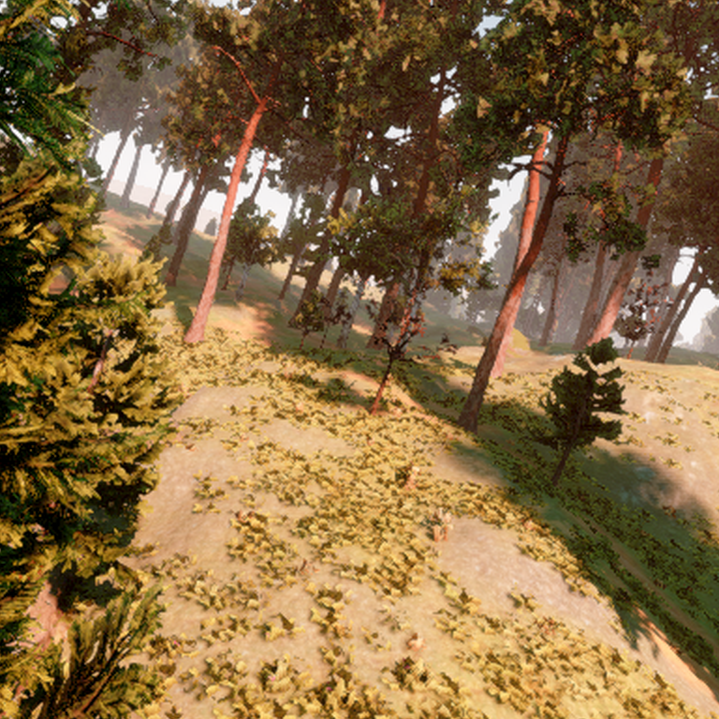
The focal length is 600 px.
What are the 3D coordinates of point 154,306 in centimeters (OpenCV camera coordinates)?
(-475, -123, 1317)

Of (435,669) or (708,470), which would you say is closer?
(435,669)

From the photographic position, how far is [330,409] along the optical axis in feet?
79.0

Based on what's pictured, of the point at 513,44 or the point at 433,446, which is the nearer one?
the point at 433,446

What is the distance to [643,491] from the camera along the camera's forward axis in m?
28.6

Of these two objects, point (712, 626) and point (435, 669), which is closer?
point (435, 669)

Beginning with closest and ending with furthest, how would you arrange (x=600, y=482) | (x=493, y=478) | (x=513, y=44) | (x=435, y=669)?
(x=435, y=669) < (x=493, y=478) < (x=513, y=44) < (x=600, y=482)

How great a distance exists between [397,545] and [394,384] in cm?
1522

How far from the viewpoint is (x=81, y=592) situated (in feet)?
47.3

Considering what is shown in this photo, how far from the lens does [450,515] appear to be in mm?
18242

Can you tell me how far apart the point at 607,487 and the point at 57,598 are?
23019 mm

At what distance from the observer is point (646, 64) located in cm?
2071

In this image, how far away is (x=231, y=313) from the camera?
4237 centimetres

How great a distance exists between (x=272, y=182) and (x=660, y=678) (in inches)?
2246

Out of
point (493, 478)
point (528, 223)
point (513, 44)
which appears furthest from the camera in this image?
point (528, 223)

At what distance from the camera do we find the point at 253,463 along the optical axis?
19099 mm

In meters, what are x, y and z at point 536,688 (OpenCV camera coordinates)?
(3.48, 6.68, 13.67)

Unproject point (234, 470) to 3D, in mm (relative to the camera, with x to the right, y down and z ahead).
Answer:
(-4042, 3458, 18898)

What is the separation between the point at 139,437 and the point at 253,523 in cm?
1306

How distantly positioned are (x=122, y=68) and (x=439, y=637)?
37010 millimetres

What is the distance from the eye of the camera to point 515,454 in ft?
91.4

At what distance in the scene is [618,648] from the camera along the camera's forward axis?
15.9m

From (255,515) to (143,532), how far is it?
3252mm
